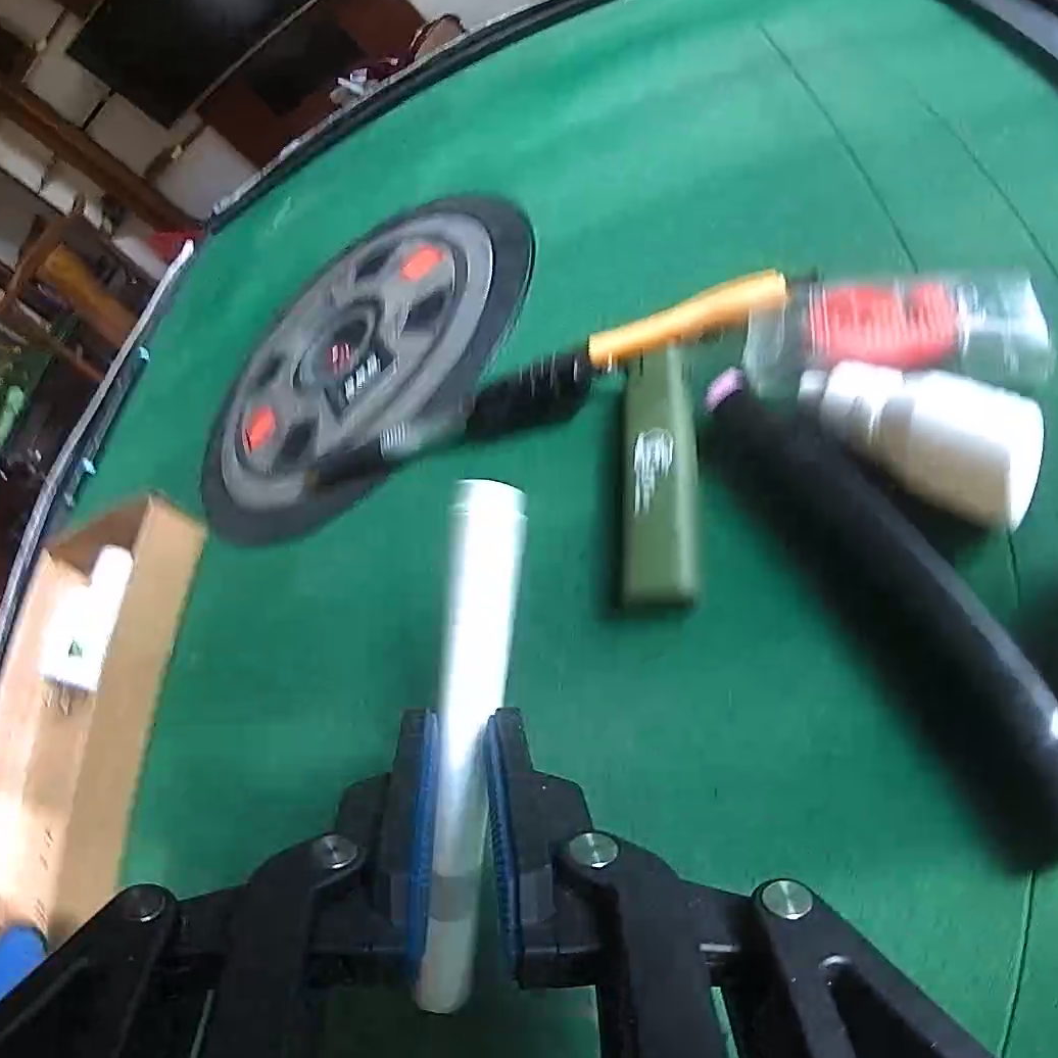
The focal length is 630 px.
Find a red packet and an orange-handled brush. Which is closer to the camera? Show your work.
Red packet: at (905, 325), depth ≈ 12.3 cm
Orange-handled brush: at (679, 325), depth ≈ 17.6 cm
Depths: 12.3 < 17.6
Closer to the camera: red packet
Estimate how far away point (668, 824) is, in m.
0.13
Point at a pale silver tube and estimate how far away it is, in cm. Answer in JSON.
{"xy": [479, 629], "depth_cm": 12.3}
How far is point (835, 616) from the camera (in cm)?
12.5
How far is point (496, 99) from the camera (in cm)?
37.6
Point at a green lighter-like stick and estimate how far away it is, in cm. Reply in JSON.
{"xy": [658, 486], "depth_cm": 15.3}
